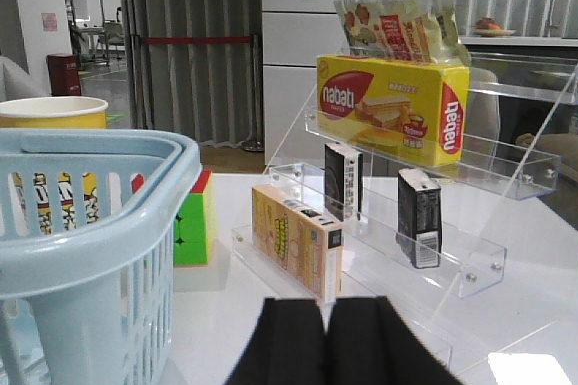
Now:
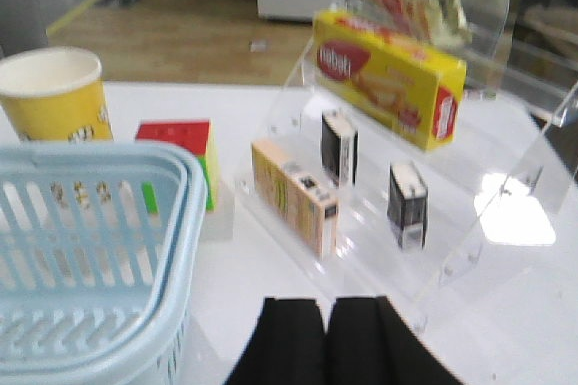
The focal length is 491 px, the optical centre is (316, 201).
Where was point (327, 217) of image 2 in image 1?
[331, 246]
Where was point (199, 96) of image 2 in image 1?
hidden
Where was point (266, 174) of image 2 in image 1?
[265, 218]
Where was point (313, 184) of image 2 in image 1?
[316, 214]
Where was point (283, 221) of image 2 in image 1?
[283, 270]
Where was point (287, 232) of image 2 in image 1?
[287, 278]
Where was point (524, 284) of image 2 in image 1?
[560, 326]
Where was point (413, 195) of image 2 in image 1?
[424, 189]
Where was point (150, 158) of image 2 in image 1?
[143, 144]
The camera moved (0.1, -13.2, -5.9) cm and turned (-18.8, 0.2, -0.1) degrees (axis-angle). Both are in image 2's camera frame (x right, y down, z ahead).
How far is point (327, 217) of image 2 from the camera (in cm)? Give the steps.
Same point in image 1: (331, 246)
Lens distortion: small
With the camera's turn undone = (331, 246) rotated by (18.8, -0.2, 0.1) degrees = (330, 83)
Parallax in y = 83 - 217 = -134 px
Pixels from centre = 83 - 201 = -118 px
Depth = (focal length * move down - pixels from centre * move ahead) / parallax = (491 * (-13.2) - (-118) * (-5.9)) / (-134) = (-6481.2 - 696.2) / (-134) = -7177.4 / (-134) = 53.6 cm
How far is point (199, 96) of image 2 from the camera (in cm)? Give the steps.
Same point in image 1: hidden, so can't triangulate
Depth by eye: about 87.8 cm
